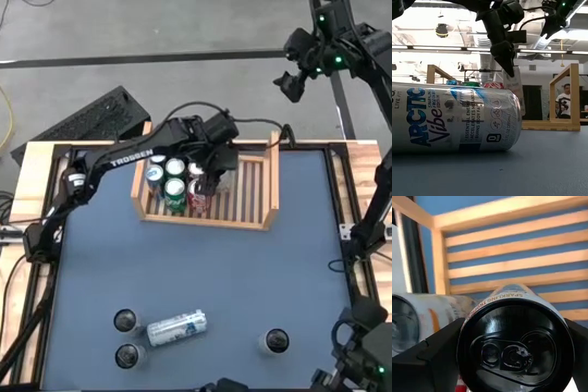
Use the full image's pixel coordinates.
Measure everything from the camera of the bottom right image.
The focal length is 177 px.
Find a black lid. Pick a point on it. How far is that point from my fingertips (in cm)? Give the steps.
Where the fingertips would meet: at (512, 326), depth ≈ 11.0 cm
Black lid: at (514, 343), depth ≈ 8.0 cm
Forward = object depth - fingertip depth = 8.0 - 11.0 = -3.0 cm
Right of the fingertips ≈ -0.2 cm
Down from the fingertips ≈ 0.3 cm
Total distance = sqrt(forward^2 + right^2 + down^2) = sqrt((-3.0)^2 + (-0.2)^2 + 0.3^2) = 3.0 cm
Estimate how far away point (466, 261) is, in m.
0.286
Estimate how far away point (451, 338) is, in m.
0.078
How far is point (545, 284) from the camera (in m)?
0.251
